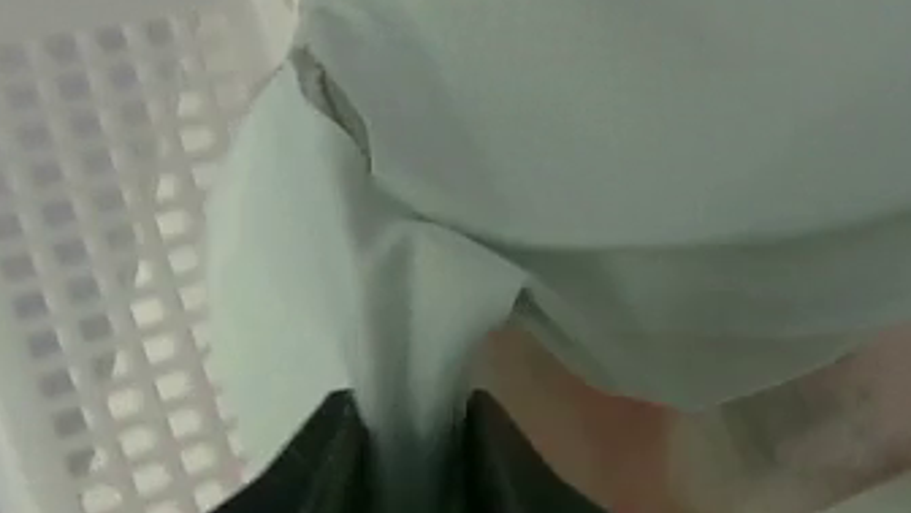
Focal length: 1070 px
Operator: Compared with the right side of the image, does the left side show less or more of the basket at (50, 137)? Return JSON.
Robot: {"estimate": "more"}
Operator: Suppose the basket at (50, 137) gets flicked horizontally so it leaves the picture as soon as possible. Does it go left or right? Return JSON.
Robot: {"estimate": "left"}
